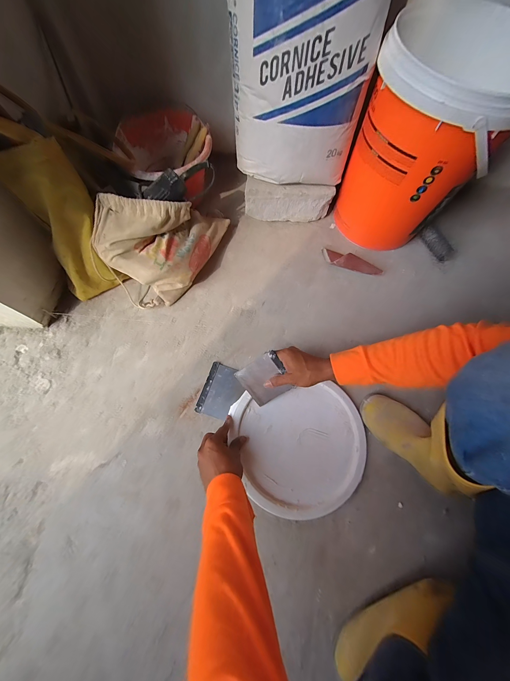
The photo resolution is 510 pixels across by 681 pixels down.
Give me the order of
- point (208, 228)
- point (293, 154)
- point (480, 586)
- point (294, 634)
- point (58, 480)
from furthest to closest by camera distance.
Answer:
point (208, 228) > point (293, 154) > point (58, 480) > point (294, 634) > point (480, 586)

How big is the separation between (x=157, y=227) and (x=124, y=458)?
0.504 metres

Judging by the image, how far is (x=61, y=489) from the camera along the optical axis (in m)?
0.509

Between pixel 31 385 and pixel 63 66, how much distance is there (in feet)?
2.350

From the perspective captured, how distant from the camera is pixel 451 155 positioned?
18.02 inches

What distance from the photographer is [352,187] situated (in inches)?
24.67

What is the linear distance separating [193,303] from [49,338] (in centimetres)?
35.9

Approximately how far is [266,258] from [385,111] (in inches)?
15.04

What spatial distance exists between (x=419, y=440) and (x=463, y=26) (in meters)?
0.869

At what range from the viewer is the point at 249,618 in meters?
0.234

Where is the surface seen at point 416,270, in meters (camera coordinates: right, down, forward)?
(0.470, -0.203, 0.720)

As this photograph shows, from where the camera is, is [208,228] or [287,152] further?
[208,228]

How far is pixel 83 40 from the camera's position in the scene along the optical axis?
0.591 metres

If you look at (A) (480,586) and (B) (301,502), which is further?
(B) (301,502)

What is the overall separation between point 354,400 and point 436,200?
1.628ft

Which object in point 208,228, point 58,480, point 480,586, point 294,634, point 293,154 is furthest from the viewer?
point 208,228

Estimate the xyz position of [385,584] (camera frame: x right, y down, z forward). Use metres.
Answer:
(0.251, 0.468, 0.474)

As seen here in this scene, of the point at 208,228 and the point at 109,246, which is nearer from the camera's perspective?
the point at 109,246

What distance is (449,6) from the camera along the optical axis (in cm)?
47.9

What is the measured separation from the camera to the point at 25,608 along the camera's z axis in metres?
0.445

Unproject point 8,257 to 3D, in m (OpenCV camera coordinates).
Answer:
(-0.502, -0.168, 0.503)

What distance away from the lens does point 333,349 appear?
25.17 inches

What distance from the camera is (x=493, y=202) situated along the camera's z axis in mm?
854
